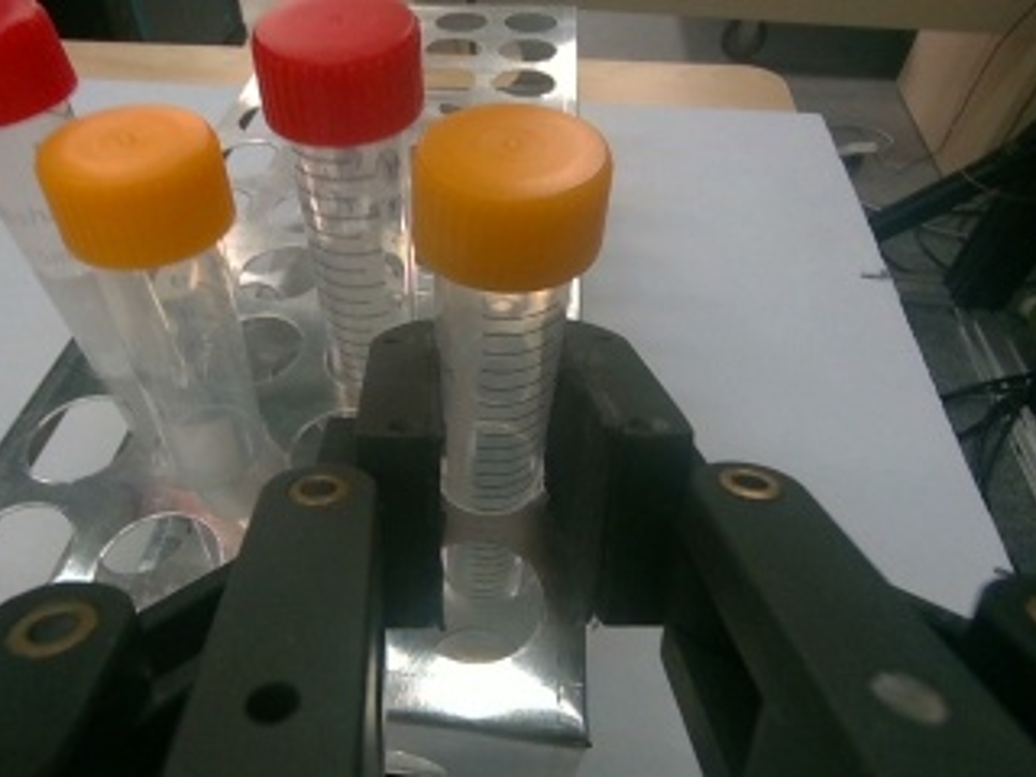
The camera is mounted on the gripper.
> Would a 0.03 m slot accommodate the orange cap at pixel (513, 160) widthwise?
Yes
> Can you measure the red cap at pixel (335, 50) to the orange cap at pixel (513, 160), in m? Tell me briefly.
~0.03 m
